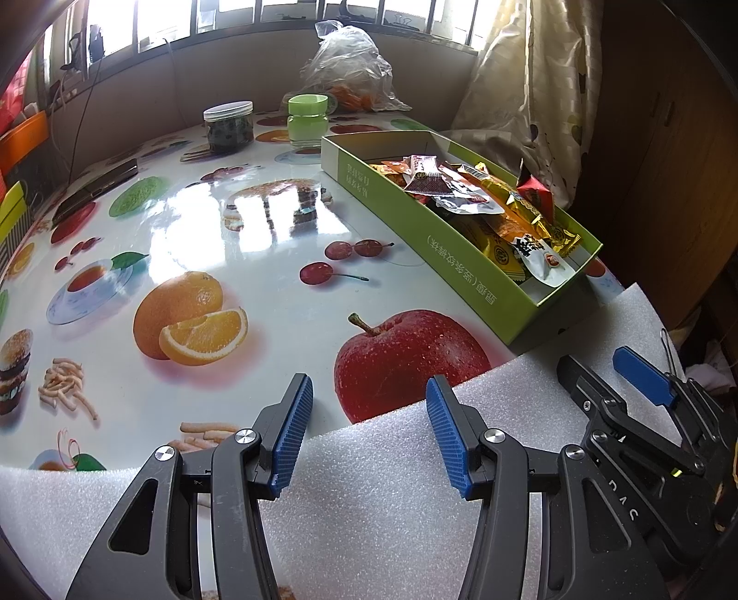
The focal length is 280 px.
The distance of the point at (435,368) from the fruit-print table located at (193,240) is about 191 millimeters.
The camera is separated from the fruit-print table located at (193,240) by 183 millimeters.
Measured from the camera, the point at (435,368) is 140 millimeters away.
The estimated depth of the point at (391,107) from the camera is 428 millimeters.
